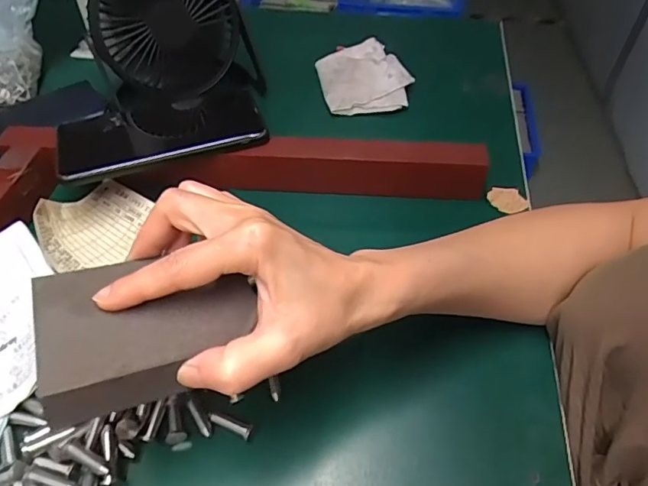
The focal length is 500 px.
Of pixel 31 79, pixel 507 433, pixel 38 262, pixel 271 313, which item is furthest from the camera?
pixel 31 79

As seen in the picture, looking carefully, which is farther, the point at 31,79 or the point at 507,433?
the point at 31,79

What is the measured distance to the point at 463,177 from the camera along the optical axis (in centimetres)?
38.4

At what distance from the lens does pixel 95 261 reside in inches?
14.55

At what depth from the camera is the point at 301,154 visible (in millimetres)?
383

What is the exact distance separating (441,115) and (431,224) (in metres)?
0.17

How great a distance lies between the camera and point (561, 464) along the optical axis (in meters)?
0.27

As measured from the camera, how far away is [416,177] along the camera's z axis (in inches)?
15.21

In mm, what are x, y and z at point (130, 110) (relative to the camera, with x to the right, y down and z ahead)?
(-180, -123, 459)

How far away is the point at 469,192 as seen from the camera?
0.40 m

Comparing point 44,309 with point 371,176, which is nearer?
point 44,309

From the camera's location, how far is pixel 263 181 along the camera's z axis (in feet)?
1.33

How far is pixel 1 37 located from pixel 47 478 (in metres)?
0.46

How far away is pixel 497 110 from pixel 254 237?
1.275 feet

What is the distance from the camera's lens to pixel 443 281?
267mm

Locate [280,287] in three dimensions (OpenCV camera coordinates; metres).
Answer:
(-0.020, 0.020, 0.224)

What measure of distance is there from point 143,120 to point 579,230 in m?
0.39

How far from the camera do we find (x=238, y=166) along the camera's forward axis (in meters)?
0.40

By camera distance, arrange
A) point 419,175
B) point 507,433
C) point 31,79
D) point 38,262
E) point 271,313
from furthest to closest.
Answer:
point 31,79, point 419,175, point 38,262, point 507,433, point 271,313

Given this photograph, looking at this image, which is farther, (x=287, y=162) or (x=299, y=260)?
(x=287, y=162)

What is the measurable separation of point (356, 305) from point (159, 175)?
0.778 ft

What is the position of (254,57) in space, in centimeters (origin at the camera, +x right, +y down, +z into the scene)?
(-6.7, -18.0, 48.0)

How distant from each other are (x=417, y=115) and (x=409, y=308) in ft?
0.94
